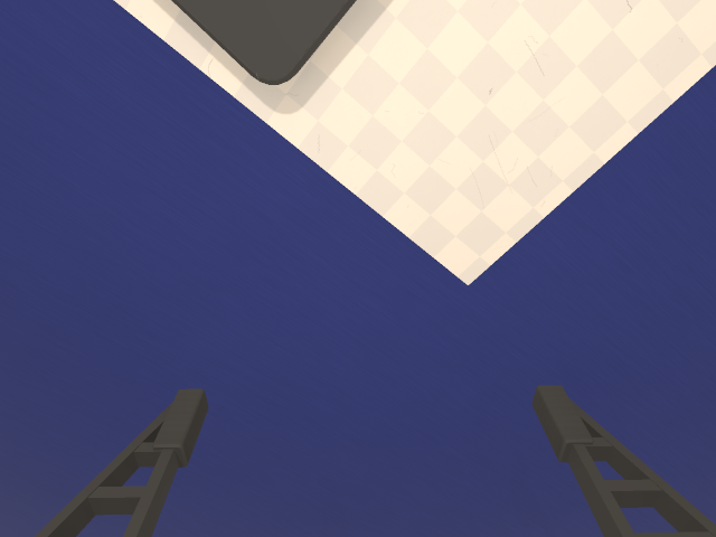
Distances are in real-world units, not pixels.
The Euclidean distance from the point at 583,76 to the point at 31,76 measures 194 millimetres.
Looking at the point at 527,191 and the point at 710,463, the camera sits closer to the point at 527,191.
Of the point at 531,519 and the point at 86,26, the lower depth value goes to the point at 86,26.
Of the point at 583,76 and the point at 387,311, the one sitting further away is the point at 387,311.
